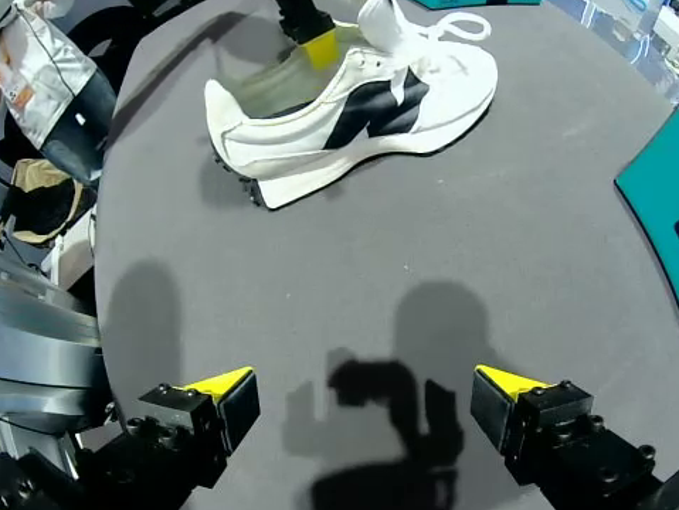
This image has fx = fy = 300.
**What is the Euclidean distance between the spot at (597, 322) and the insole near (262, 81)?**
It's about 0.359m.

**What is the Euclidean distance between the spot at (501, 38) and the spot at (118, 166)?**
It's about 0.623m.

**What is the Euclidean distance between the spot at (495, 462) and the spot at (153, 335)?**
It's about 0.331m.

